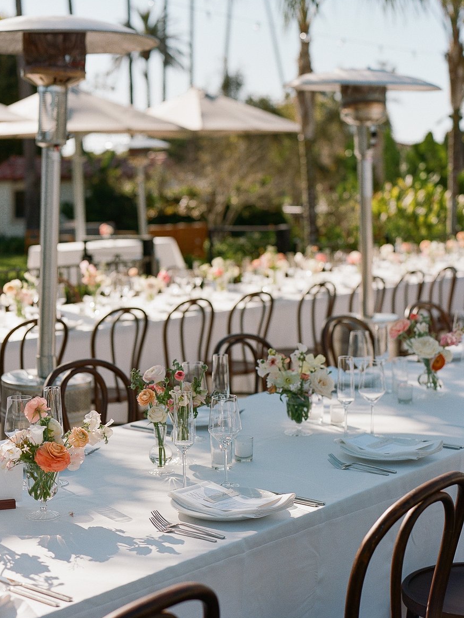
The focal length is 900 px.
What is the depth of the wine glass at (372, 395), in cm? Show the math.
Edge pixels: (371, 358), (371, 433)
Real size ≈ 28.6 cm
Size in the image = 433 - 358 = 75 px
Depth = focal length × real size / size in the image = 900 × 28.6 / 75 = 343.2 cm
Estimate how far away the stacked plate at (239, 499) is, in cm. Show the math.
Edge pixels: (169, 493), (286, 509)
Real size ≈ 33.9 cm
Size in the image = √((286 - 169)² + (509 - 493)²) = 118 px
Depth = focal length × real size / size in the image = 900 × 33.9 / 118 = 258.6 cm
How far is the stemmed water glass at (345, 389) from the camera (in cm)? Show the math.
Edge pixels: (345, 355), (345, 432)
Real size ≈ 28.4 cm
Size in the image = 432 - 355 = 77 px
Depth = focal length × real size / size in the image = 900 × 28.4 / 77 = 331.9 cm
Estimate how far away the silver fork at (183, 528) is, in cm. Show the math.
Edge pixels: (151, 512), (217, 541)
Real size ≈ 19.8 cm
Size in the image = √((217 - 151)² + (541 - 512)²) = 72 px
Depth = focal length × real size / size in the image = 900 × 19.8 / 72 = 247.5 cm
